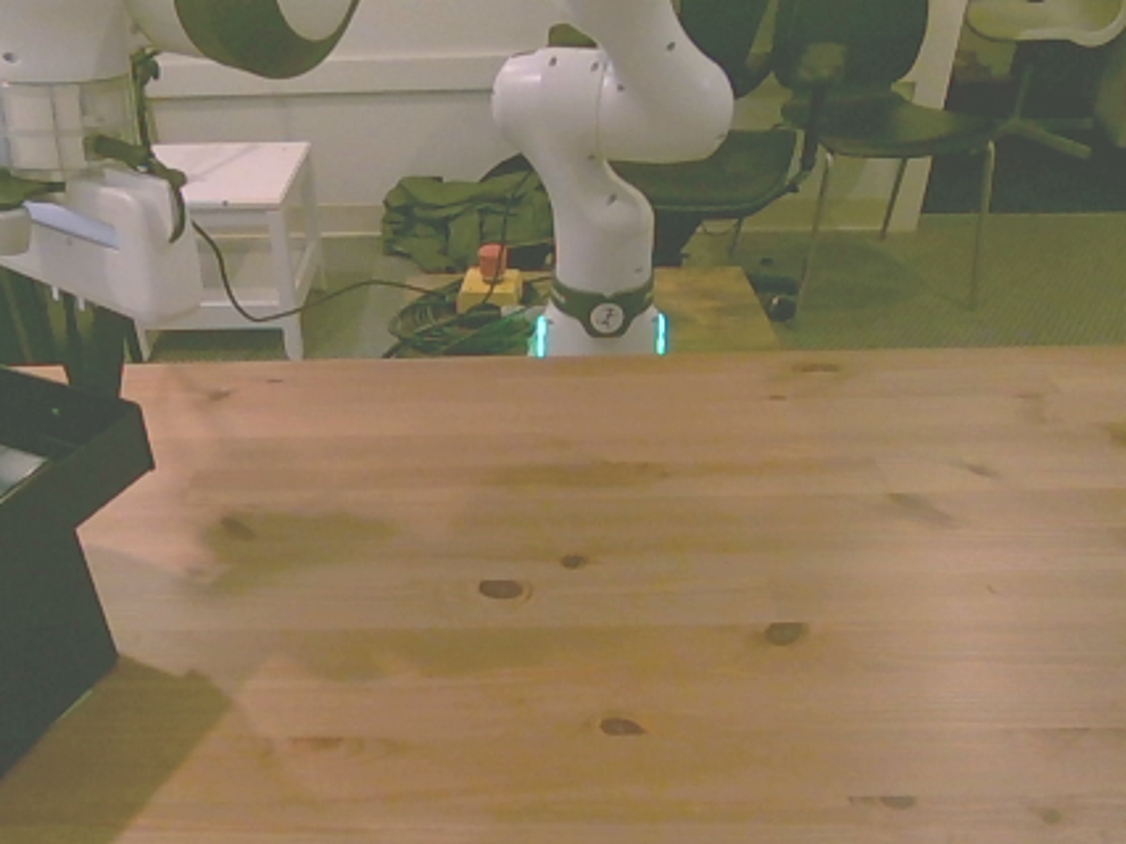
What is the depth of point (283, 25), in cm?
53.4
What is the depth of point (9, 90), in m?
0.538
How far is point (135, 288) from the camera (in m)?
0.565
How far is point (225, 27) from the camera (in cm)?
53.3
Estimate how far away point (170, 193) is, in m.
0.542
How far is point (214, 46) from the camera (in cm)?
55.0
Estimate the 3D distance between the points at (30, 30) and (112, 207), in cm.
9.5
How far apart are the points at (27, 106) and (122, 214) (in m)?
0.074
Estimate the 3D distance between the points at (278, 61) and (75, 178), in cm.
12.9
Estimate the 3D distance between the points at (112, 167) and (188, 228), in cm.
5.4
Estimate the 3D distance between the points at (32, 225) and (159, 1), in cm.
15.2
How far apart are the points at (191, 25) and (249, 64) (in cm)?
3.7
